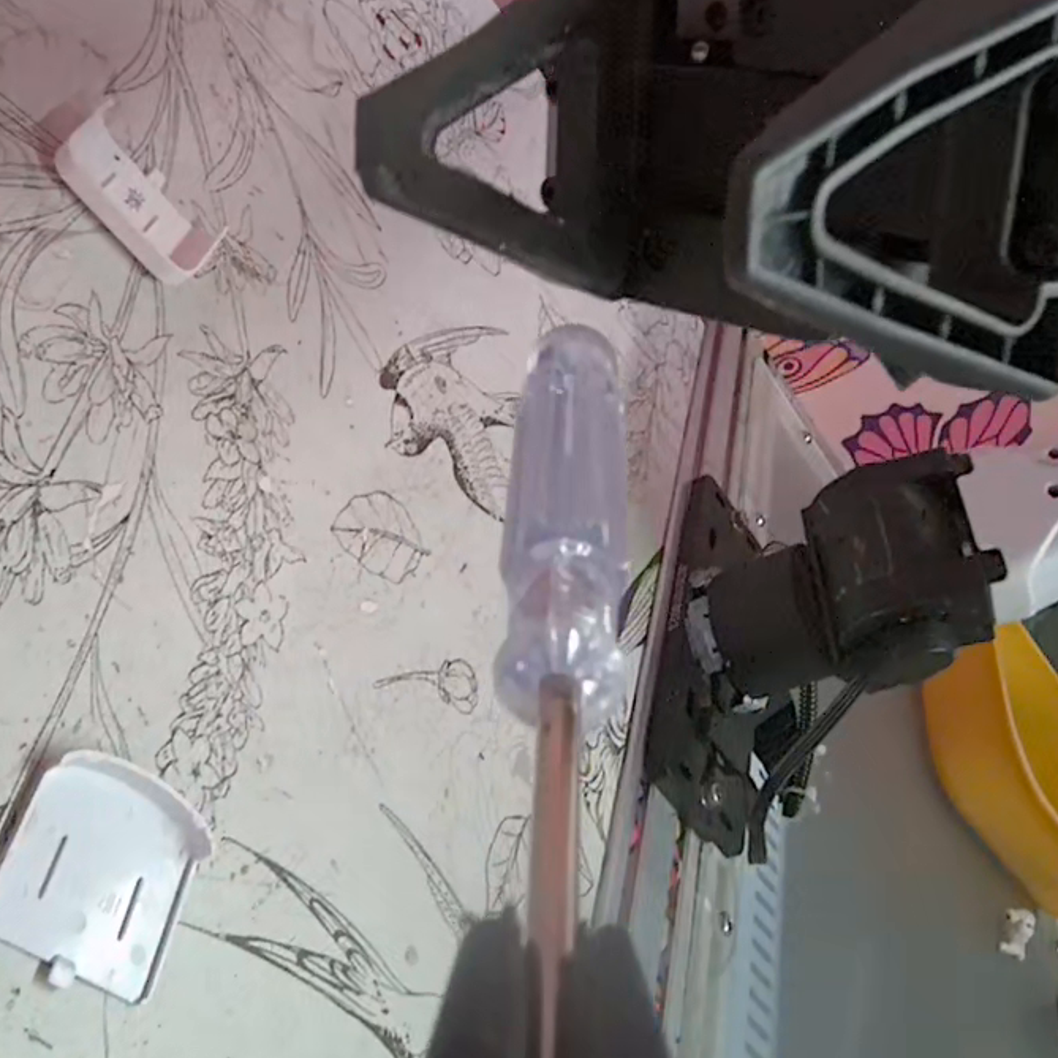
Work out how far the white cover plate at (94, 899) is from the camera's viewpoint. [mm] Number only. 259
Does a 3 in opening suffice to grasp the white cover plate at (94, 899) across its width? yes
